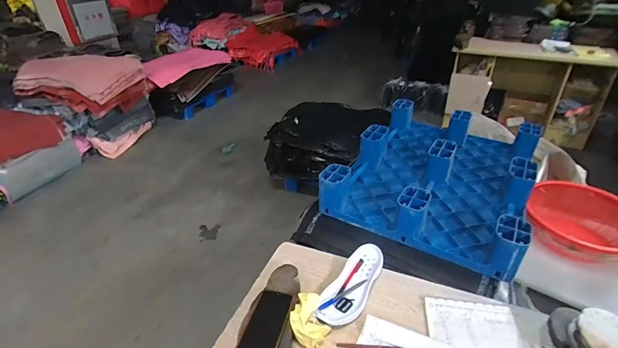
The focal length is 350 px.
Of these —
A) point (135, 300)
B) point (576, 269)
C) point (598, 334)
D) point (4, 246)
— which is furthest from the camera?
point (4, 246)

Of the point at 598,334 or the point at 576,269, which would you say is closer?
the point at 598,334

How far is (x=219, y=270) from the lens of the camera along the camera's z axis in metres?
1.917

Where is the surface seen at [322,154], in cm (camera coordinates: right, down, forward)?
(7.8, -11.6, 205.4)

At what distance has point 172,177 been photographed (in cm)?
254.3

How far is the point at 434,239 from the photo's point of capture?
3.358 feet

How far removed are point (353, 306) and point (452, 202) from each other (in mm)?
572

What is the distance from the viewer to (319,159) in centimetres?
205.4

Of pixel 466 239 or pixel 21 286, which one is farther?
pixel 21 286

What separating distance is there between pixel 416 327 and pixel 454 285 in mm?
234

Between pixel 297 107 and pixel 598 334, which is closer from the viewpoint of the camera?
pixel 598 334

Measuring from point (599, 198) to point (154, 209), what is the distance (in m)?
2.296

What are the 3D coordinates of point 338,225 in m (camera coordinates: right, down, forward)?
(0.098, 0.167, 1.129)

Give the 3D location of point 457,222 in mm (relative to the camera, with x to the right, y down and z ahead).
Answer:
(474, 154, 1104)

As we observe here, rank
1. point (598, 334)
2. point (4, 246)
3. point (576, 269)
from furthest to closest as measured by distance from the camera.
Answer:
point (4, 246), point (576, 269), point (598, 334)

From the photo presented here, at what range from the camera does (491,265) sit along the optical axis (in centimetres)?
92.3

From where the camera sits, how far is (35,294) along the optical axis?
5.571 ft

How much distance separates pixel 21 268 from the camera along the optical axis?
181.7 centimetres

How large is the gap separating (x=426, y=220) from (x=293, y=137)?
128.8cm

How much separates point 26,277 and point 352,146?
1.891 metres

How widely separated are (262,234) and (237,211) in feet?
0.768

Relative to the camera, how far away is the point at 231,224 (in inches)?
83.08

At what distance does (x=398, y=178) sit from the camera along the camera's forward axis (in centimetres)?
130.1
